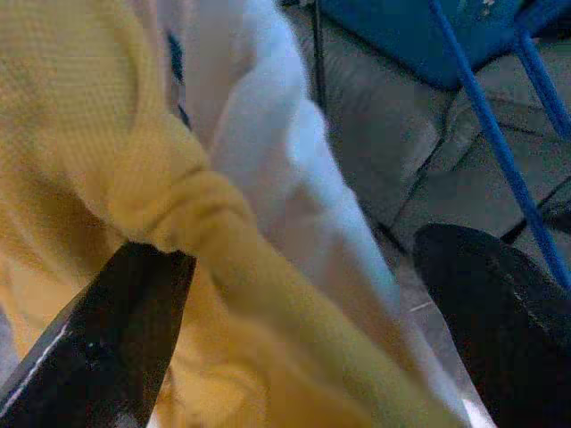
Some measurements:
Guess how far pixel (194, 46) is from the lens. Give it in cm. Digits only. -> 8.7
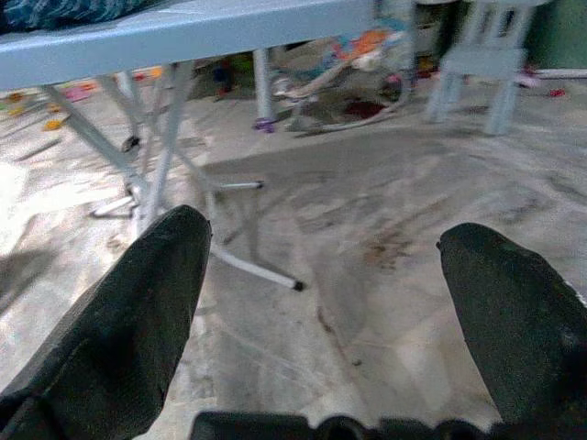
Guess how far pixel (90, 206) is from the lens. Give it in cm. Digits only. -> 129.1
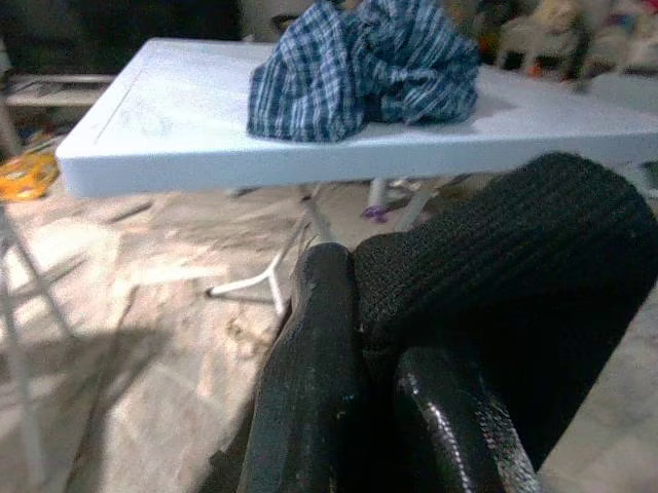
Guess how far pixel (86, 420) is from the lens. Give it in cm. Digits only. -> 92.8
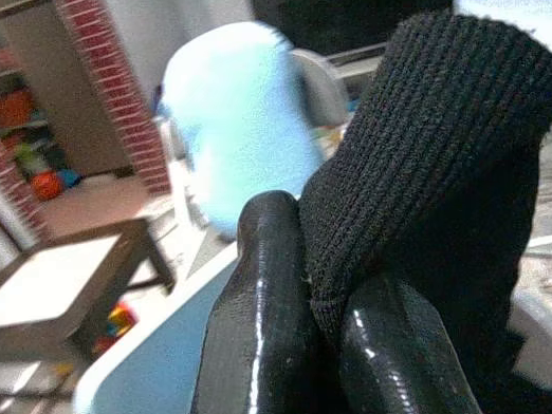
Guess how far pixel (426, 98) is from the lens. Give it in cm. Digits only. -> 6.1
